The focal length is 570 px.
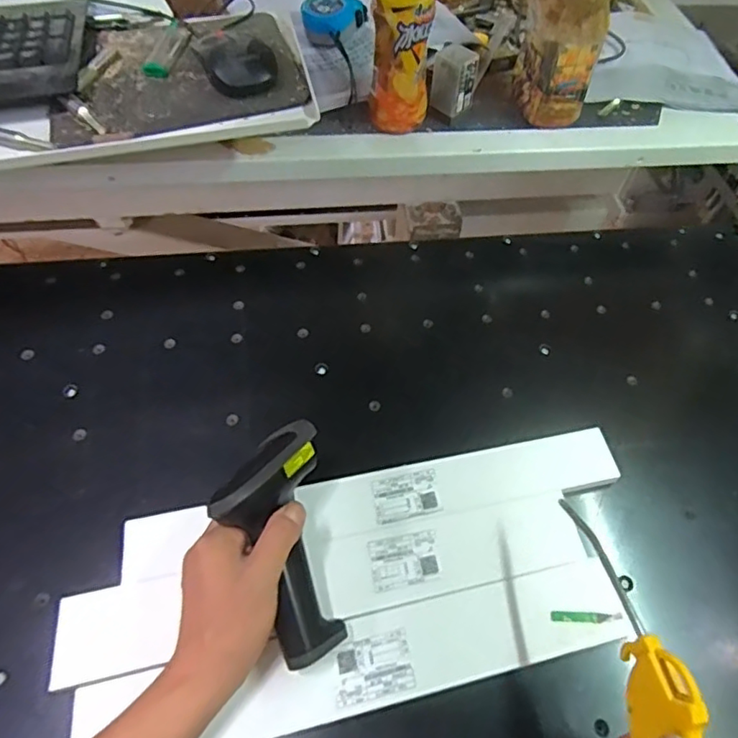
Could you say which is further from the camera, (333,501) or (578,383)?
(578,383)

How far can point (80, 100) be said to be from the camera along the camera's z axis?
1.568ft

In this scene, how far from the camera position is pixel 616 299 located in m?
0.666

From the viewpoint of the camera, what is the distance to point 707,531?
1.746ft

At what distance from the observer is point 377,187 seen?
995mm

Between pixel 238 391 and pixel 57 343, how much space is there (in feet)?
0.690

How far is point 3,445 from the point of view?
59.1 centimetres

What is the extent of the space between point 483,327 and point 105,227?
74.5 cm

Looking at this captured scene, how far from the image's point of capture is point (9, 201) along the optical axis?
97.4 centimetres

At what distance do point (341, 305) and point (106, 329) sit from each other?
0.257 meters

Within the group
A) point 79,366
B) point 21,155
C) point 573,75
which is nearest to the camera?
point 21,155

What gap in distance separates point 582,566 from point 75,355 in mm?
540

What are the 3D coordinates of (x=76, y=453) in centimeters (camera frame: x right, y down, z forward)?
(-27.4, 7.3, 58.1)

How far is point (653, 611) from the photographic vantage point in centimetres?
51.3

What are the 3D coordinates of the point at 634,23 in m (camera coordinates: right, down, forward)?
(0.377, -0.490, 0.716)

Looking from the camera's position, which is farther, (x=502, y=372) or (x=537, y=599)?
(x=502, y=372)

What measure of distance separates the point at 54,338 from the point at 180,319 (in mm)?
129

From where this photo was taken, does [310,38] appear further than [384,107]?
Yes

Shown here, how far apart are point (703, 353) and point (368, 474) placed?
40.8 centimetres

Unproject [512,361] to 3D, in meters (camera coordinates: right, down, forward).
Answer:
(0.163, -0.013, 0.633)

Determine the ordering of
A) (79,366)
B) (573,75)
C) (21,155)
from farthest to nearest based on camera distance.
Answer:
1. (79,366)
2. (573,75)
3. (21,155)

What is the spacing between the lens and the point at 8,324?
0.654 metres

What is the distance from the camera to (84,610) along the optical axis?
49.0 centimetres
